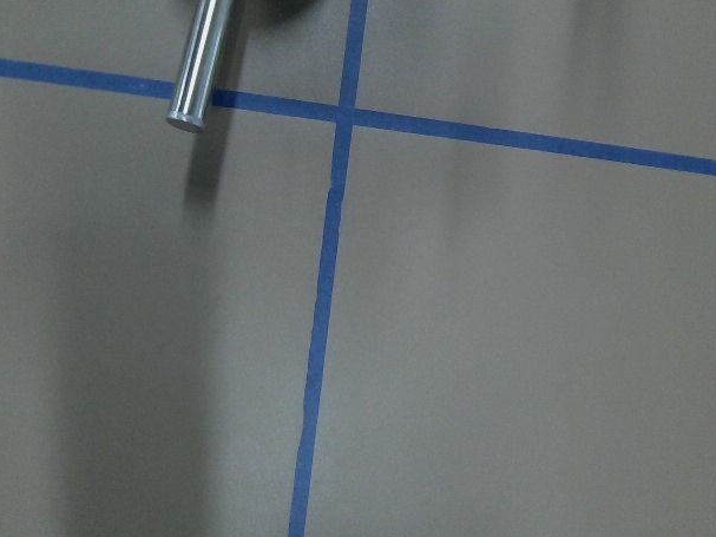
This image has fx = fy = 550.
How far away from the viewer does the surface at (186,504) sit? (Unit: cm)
Roughly 33.2 centimetres.
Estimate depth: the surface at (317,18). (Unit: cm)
Maybe 31.9 centimetres.
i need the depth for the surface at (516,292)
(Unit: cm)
It's about 34.3 centimetres away.
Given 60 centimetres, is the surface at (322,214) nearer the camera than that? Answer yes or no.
yes
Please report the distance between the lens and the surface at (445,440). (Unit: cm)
That's 34.5 centimetres.
